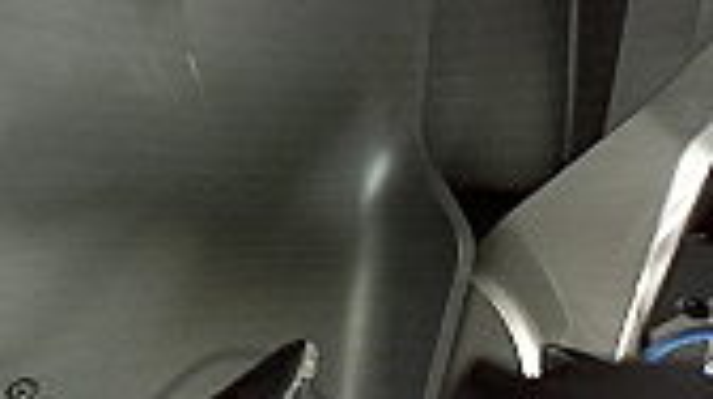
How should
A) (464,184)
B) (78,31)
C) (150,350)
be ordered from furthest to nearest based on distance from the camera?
(464,184)
(150,350)
(78,31)

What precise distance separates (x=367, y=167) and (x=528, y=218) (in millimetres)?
81

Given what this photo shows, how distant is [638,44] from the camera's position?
297mm

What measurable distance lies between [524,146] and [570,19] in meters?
0.115

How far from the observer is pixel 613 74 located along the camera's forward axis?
0.293m

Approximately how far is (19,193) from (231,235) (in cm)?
7.4

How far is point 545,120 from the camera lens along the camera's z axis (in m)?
0.305

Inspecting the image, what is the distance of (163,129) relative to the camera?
14.5 cm

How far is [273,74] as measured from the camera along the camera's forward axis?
161mm

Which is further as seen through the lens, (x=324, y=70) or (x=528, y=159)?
(x=528, y=159)

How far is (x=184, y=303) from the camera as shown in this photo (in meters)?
0.162

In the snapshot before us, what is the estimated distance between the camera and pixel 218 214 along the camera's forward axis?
165 mm

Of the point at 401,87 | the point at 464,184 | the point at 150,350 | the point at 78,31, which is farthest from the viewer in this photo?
the point at 464,184

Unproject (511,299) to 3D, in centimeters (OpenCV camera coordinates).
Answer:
(7.7, 4.3, 18.2)

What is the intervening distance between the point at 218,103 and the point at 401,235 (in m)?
0.106

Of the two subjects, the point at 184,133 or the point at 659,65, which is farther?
the point at 659,65

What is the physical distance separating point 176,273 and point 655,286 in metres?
0.192

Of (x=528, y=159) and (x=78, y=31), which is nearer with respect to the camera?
(x=78, y=31)

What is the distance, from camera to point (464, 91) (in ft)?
0.851

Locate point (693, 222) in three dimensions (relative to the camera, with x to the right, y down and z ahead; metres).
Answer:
(0.131, 0.005, 0.145)

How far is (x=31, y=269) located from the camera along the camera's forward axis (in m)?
0.131

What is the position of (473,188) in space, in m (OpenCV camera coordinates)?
(0.090, -0.016, 0.282)

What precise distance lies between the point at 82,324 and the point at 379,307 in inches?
5.15
